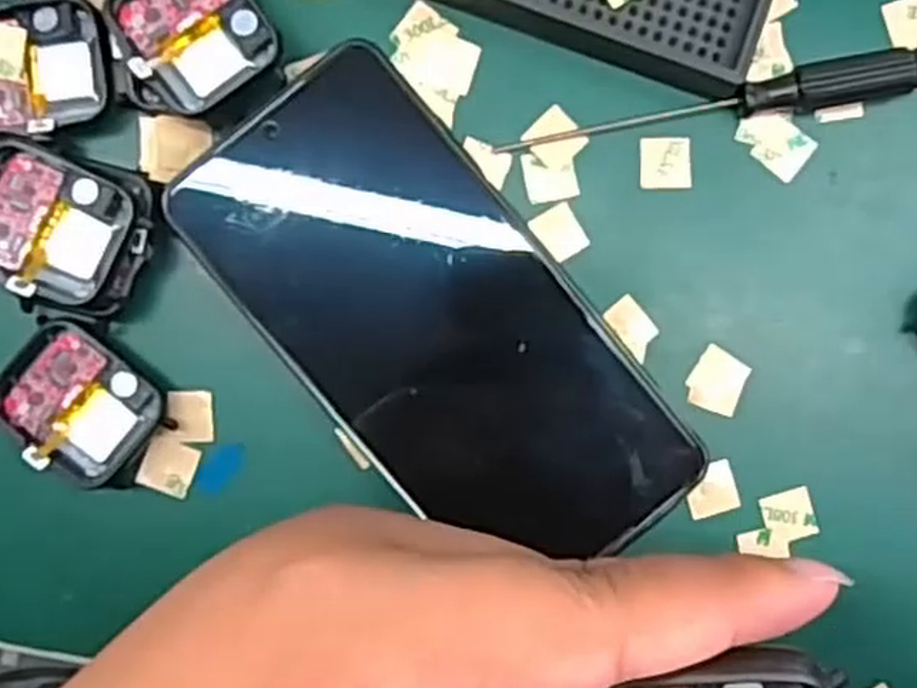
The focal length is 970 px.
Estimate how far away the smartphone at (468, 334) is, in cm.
28.6
